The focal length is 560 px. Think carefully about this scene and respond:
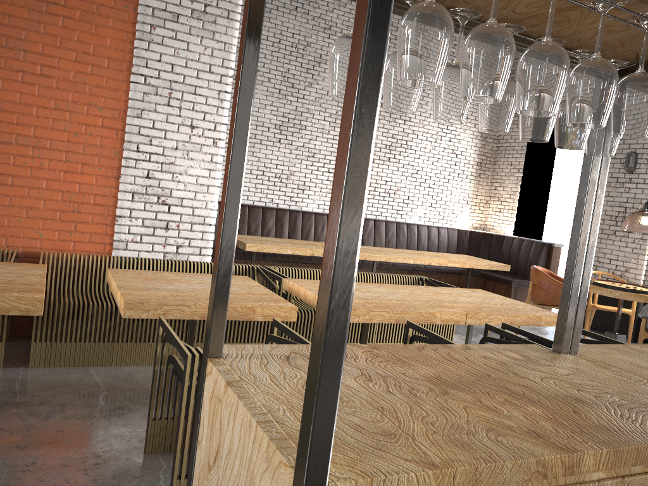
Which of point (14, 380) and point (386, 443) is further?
point (14, 380)

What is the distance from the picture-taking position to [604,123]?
1.19 m

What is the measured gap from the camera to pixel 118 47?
14.8ft

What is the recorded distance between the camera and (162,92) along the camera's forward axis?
183 inches

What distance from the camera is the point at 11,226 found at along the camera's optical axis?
14.2 ft

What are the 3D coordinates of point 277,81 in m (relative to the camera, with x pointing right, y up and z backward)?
(-0.73, 2.35, -8.78)

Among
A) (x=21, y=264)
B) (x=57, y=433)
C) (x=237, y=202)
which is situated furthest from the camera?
(x=21, y=264)

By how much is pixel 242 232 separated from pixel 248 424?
7305 mm

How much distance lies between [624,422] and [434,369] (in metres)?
0.44

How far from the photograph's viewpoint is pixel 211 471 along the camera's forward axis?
4.00 feet

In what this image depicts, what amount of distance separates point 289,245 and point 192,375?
470 cm

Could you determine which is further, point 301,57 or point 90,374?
point 301,57

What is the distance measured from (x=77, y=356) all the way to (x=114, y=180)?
1448mm

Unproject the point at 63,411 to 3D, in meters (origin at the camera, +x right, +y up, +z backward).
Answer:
(-1.52, -1.05, -3.27)

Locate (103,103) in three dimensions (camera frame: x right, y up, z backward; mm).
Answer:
(-1772, 1029, -4509)

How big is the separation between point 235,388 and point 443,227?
9123 millimetres

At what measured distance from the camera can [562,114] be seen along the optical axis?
61.8 inches

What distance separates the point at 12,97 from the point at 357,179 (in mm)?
4305

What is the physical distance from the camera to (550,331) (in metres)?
7.66

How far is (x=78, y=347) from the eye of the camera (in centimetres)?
399

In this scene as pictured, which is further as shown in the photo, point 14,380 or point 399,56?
point 14,380

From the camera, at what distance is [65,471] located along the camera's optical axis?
265 centimetres

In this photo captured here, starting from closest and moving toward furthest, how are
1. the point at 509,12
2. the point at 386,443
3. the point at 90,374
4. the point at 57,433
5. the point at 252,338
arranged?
1. the point at 386,443
2. the point at 509,12
3. the point at 57,433
4. the point at 90,374
5. the point at 252,338
